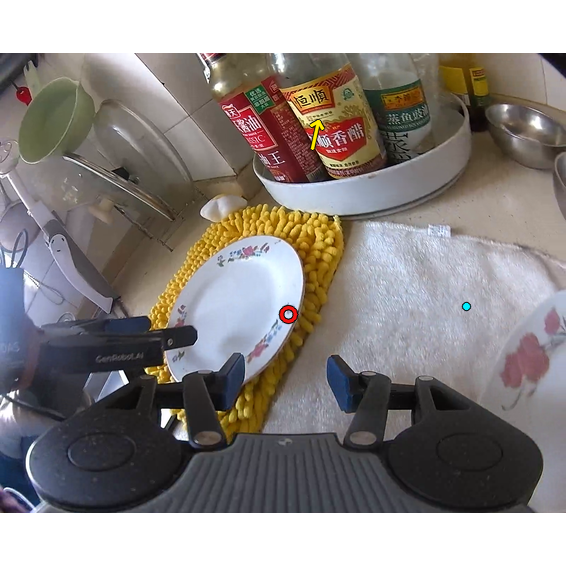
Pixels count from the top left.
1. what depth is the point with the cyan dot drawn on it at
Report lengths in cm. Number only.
16
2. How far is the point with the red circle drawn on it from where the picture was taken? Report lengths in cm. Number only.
21
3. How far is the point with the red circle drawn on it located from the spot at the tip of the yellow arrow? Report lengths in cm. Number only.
16
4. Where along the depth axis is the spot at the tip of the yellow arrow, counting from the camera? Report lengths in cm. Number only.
17
